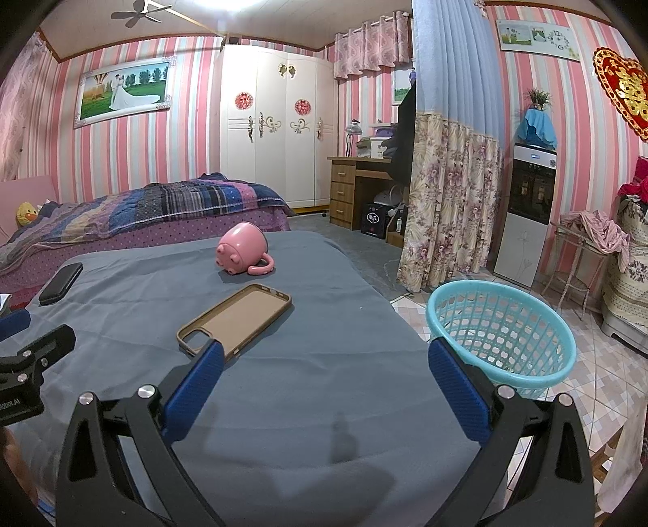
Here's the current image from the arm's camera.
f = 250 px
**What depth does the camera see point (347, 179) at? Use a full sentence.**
Along the camera's viewing axis, point (347, 179) is 237.6 centimetres out.

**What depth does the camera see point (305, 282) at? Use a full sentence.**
Along the camera's viewing axis, point (305, 282) is 38.2 centimetres out.

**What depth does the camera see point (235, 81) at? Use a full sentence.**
Along the camera's viewing axis, point (235, 81) is 203.4 centimetres out.

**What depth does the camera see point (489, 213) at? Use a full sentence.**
Along the camera's viewing axis, point (489, 213) is 134.7 centimetres out.

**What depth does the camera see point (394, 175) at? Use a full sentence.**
Along the camera's viewing axis, point (394, 175) is 175.1 centimetres out.

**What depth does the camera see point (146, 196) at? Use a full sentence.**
Along the camera's viewing axis, point (146, 196) is 125.6 centimetres out.

